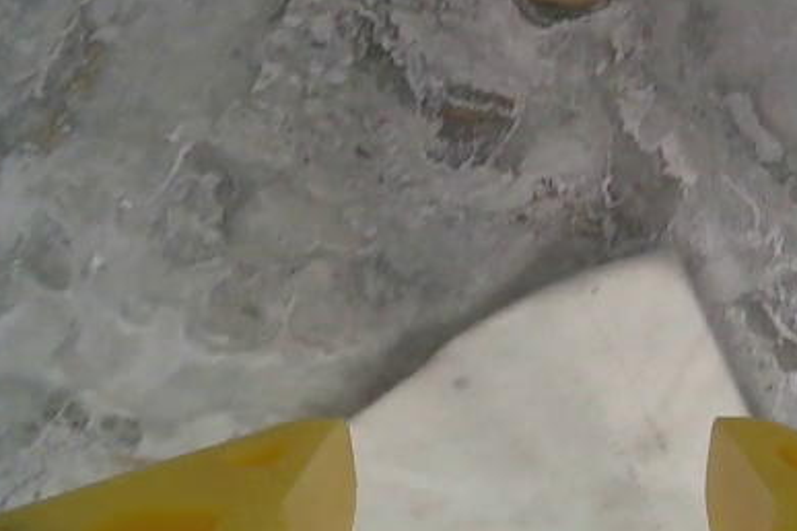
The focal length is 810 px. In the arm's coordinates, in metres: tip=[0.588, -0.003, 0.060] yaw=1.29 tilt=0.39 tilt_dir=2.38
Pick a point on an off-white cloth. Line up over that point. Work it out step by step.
Off-white cloth: pixel (534, 466)
Where the gripper would land: (489, 365)
Error right in the image ≈ 0.007 m
Error up in the image ≈ -0.018 m
Image right, in the arm's axes = (cos(yaw), sin(yaw)) = (cos(1.29), sin(1.29)) = (0.277, 0.961)
Image up, in the arm's axes = (-sin(yaw), cos(yaw)) = (-0.961, 0.277)
Move = error right * image right + error up * image up = 0.007 * (0.277, 0.961) + (-0.018) * (-0.961, 0.277) = (0.019, 0.002) m
Target = tip + move = (0.588, -0.003) + (0.019, 0.002) = (0.607, -0.001) m
Length of the move = sqrt(0.019^2 + 0.002^2) = 0.019 m
Lined up before moving (within 0.02 m)? 0.019 < 0.02, so yes
